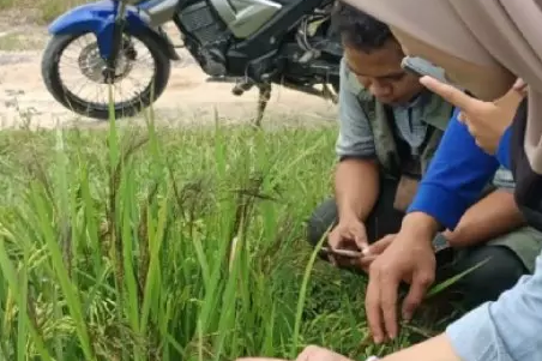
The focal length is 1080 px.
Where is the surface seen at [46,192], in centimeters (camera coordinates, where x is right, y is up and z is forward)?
(-40, -2, 196)

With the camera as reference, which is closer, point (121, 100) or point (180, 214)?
point (180, 214)

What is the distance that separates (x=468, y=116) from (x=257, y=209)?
0.51m

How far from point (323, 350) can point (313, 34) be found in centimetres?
301

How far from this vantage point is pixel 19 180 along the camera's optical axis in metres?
2.71

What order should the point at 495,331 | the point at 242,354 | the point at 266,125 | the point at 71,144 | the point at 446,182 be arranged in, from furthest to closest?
the point at 266,125, the point at 71,144, the point at 446,182, the point at 242,354, the point at 495,331

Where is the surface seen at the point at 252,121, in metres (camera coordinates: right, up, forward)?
(-0.08, 0.24, 4.46)

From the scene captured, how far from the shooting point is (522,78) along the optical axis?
1.18 m

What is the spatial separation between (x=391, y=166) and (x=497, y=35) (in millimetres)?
1308

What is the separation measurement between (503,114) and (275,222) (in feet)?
1.82

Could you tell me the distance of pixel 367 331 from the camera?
6.38ft

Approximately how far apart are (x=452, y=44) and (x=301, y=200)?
142 cm

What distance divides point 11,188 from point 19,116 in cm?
258

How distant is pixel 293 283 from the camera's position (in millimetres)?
2108

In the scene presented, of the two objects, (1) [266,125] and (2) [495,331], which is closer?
(2) [495,331]

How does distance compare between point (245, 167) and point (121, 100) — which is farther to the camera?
point (121, 100)

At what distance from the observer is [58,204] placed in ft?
6.34

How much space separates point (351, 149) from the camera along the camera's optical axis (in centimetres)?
244

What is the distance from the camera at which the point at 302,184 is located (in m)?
2.76

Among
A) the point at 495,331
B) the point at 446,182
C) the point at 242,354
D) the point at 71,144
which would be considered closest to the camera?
the point at 495,331

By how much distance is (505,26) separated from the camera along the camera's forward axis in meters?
1.12

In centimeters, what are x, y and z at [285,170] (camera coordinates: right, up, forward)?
(4, 2, 252)

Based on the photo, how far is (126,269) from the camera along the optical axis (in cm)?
168
